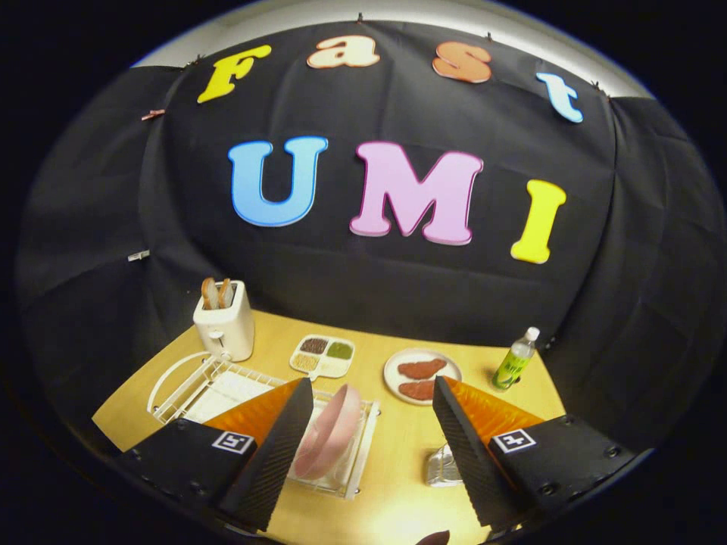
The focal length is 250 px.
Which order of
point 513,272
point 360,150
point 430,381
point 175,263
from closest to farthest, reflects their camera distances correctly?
point 430,381
point 360,150
point 513,272
point 175,263

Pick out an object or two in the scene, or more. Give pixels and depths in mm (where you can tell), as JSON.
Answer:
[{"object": "pink plate", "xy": [330, 431]}, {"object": "dish rack", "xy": [190, 393], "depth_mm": 400}]

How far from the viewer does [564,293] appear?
704 mm

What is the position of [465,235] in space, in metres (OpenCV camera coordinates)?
(0.297, -0.127, 0.679)

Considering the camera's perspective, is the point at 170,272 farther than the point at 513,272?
Yes

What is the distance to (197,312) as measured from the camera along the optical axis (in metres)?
0.492

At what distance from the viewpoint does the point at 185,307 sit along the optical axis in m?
0.854

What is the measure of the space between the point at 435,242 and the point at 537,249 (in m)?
0.354

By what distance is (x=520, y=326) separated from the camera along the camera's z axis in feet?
2.527

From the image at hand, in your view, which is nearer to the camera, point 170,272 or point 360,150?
point 360,150

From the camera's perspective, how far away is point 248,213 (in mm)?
717

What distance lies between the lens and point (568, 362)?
68.8 cm

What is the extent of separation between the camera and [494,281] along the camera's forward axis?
717mm

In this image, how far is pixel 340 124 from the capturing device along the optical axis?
58.5 centimetres

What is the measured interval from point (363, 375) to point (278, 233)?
53.4 centimetres

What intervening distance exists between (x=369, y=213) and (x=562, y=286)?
2.460 ft

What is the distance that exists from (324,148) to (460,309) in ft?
2.323

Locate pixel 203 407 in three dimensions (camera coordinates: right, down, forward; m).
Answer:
(-0.357, 0.329, 0.375)
